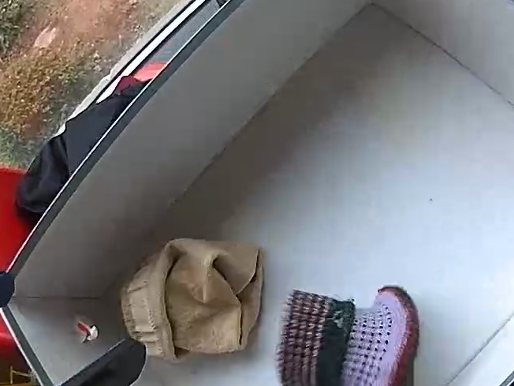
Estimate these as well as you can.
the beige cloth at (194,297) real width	8.1 cm
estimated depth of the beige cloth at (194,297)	26.7 cm
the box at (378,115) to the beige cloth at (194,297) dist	15.2 cm
